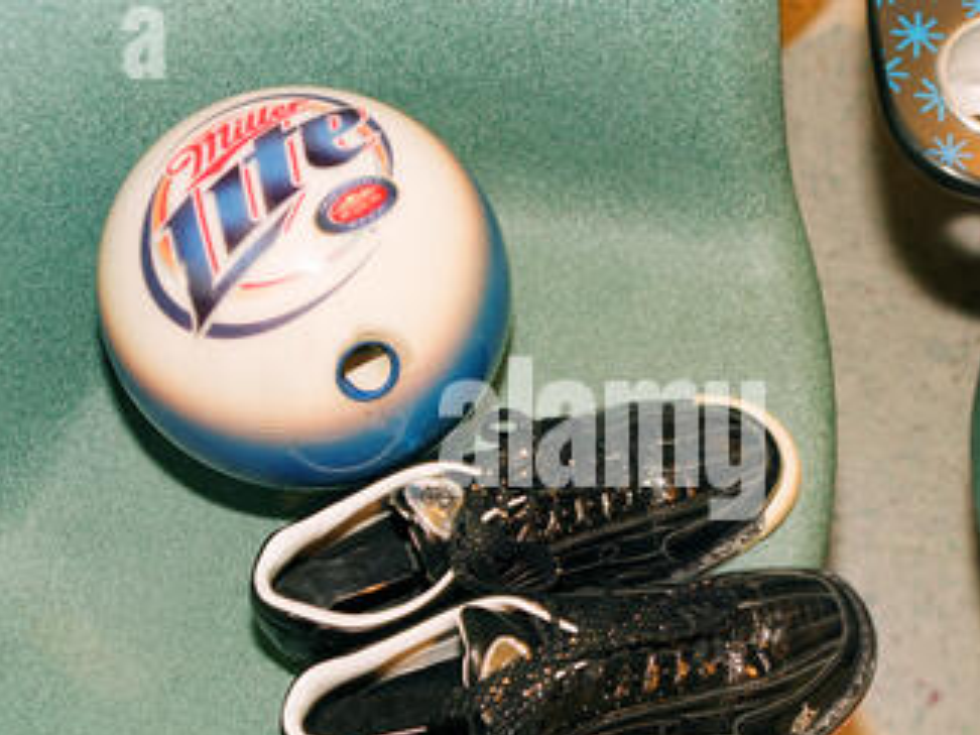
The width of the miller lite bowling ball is 0.201 m.
